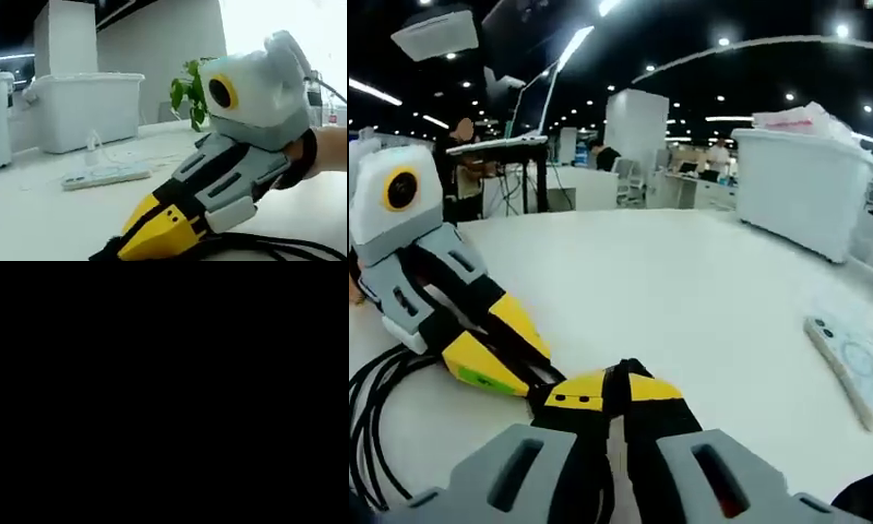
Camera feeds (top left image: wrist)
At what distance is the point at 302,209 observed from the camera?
0.211 m

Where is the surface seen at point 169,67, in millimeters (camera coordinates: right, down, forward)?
(-42, -938, 3174)

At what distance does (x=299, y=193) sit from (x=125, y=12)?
166.77 inches

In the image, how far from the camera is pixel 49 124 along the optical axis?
1.964 feet

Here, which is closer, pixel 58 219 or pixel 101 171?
pixel 58 219

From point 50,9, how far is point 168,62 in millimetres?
1906

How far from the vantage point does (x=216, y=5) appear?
8.380ft

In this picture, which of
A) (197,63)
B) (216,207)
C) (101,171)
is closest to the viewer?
(216,207)

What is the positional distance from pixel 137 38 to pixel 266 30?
7.052 ft

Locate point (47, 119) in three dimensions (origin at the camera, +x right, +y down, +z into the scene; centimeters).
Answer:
(-38.0, -4.9, 59.7)

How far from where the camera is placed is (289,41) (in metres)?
0.127

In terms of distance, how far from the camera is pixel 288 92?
136 millimetres

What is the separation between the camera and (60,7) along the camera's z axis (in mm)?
2511

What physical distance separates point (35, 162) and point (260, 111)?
628mm

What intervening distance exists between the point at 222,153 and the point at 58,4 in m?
3.408

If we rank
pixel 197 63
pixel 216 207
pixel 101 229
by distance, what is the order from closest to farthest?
pixel 216 207 < pixel 101 229 < pixel 197 63

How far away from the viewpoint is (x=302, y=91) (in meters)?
0.139

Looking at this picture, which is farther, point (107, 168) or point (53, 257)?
point (107, 168)

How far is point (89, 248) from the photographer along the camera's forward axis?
158 millimetres

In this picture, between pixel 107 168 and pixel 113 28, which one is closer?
pixel 107 168

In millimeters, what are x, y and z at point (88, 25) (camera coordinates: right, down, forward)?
(-1189, -1663, 2880)

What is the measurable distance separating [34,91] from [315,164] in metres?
0.716

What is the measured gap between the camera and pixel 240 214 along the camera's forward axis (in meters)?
0.129
